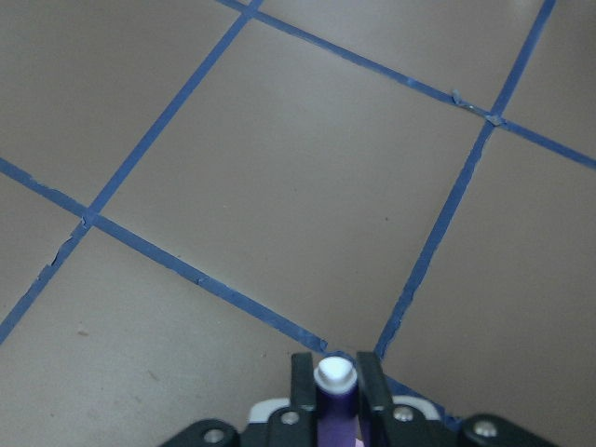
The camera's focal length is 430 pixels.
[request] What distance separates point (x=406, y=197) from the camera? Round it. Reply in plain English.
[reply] In camera coordinates, point (x=406, y=197) has a depth of 0.35 m.
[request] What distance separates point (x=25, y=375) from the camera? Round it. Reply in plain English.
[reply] In camera coordinates, point (x=25, y=375) has a depth of 0.30 m.
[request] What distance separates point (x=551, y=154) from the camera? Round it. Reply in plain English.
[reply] In camera coordinates, point (x=551, y=154) has a depth of 0.36 m.
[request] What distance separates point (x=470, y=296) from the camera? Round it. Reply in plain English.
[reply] In camera coordinates, point (x=470, y=296) has a depth of 0.32 m.
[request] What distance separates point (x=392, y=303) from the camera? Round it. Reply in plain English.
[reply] In camera coordinates, point (x=392, y=303) has a depth of 0.32 m.
